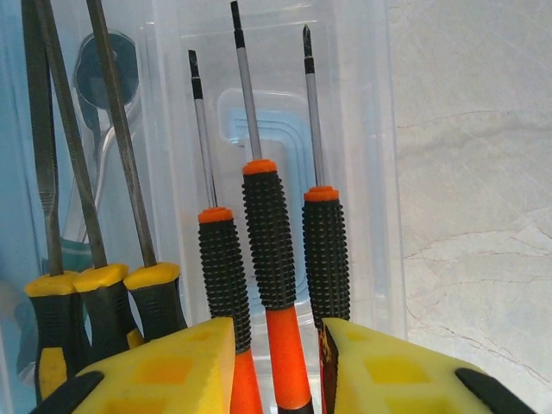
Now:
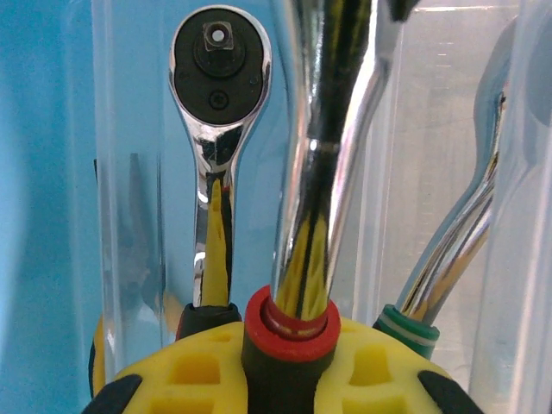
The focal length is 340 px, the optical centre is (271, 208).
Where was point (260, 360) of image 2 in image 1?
on the gripper
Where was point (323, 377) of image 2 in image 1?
on the gripper
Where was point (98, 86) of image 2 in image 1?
out of view
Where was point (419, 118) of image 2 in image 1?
[170, 116]
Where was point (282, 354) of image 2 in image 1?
moved
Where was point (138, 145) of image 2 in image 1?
out of view
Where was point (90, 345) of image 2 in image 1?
out of view
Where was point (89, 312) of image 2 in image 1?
out of view
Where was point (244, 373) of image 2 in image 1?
on the gripper
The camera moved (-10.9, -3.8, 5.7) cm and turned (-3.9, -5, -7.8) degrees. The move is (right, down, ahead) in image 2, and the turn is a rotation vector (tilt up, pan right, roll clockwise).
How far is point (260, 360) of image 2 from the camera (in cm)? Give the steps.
Match in image 1: it moves with the camera, so can't triangulate
Depth ≈ 6.3 cm
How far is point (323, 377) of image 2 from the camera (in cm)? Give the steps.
Match in image 1: it moves with the camera, so can't triangulate
Depth ≈ 6.1 cm
